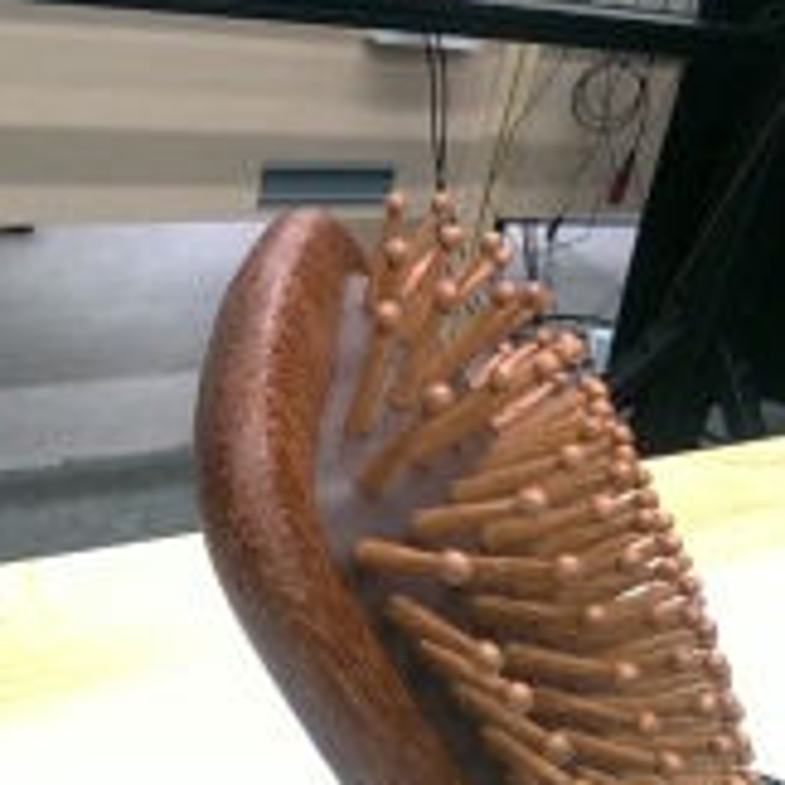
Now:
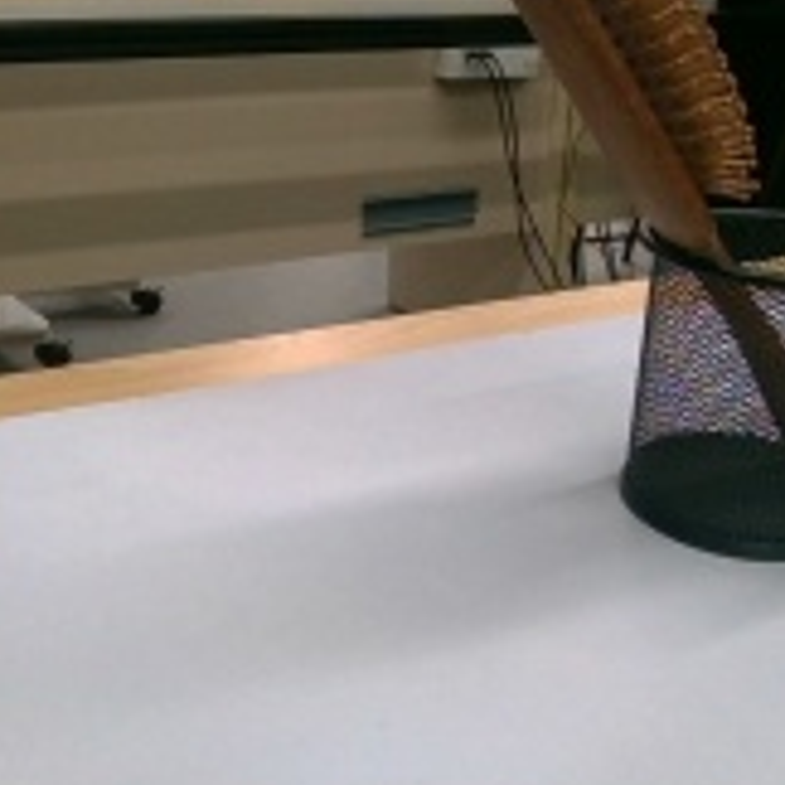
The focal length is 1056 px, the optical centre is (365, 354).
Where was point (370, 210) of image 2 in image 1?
[269, 177]
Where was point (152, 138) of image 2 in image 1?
[17, 66]
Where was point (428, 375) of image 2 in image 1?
[183, 762]
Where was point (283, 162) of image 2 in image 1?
[174, 112]
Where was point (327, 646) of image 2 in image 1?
out of view
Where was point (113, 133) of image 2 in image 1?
out of view
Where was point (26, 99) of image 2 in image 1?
out of view
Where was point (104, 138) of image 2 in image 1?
out of view
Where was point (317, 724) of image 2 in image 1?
out of view
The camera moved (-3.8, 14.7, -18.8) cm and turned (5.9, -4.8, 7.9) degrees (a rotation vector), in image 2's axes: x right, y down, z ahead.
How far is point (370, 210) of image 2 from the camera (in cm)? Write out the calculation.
Same point in image 1: (269, 177)
Lens distortion: small
With the camera's turn undone = (269, 177) rotated by (-5.9, 4.8, -7.9) degrees = (343, 296)
Parallax in y = 296 - 210 = 86 px
Pixels from centre = 296 - 354 = -58 px
Depth = (focal length * move down - pixels from centre * move ahead) / parallax = (1056 * 14.7 - (-58) * (-18.8)) / 86 = (15523.2 - 1090.4) / 86 = 14432.8 / 86 = 167.8 cm
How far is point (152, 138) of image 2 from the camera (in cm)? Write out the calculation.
Same point in image 1: (17, 66)
Lens distortion: small
With the camera's turn undone = (17, 66) rotated by (-5.9, 4.8, -7.9) degrees = (91, 227)
Parallax in y = 227 - 138 = 89 px
Pixels from centre = 227 - 354 = -127 px
Depth = (focal length * move down - pixels from centre * move ahead) / parallax = (1056 * 14.7 - (-127) * (-18.8)) / 89 = (15523.2 - 2387.6) / 89 = 13135.6 / 89 = 147.6 cm
